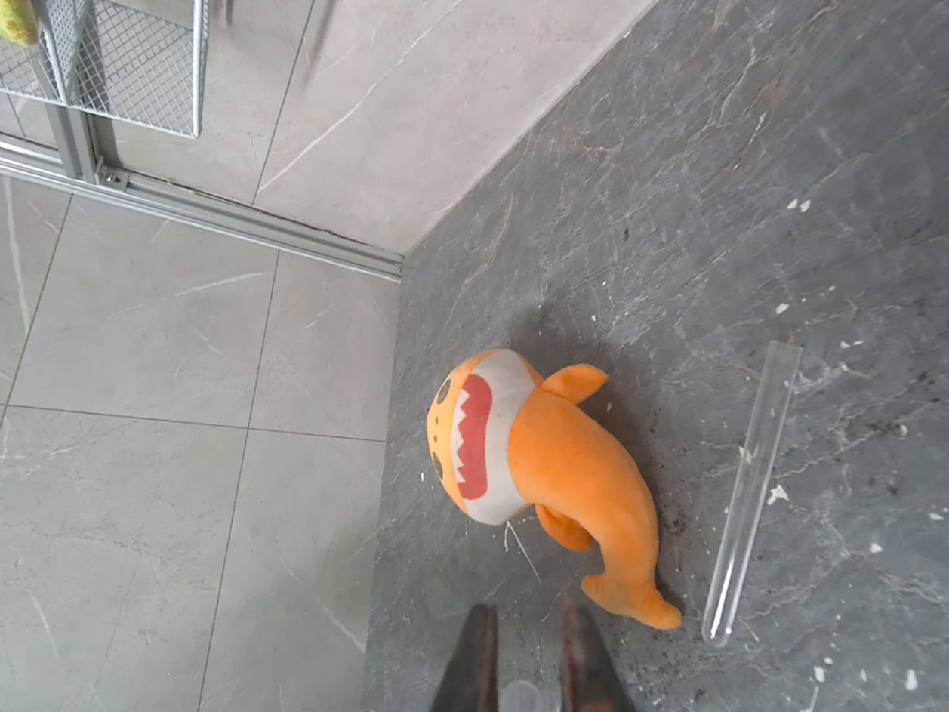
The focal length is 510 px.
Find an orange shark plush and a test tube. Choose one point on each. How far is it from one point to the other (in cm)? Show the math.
Orange shark plush: pixel (516, 445), depth ~ 32.9 cm
Test tube: pixel (784, 354), depth ~ 25.8 cm
Gap in the image plane ~ 15.1 cm
Depth gap = 32.9 - 25.8 = 7.1 cm
Total distance = sqrt(gap in the image plane**2 + depth gap**2) = sqrt(15.1**2 + 7.1**2) = 16.7 cm
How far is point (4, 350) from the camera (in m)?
0.59
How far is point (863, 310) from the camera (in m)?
0.23
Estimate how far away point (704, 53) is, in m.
0.34
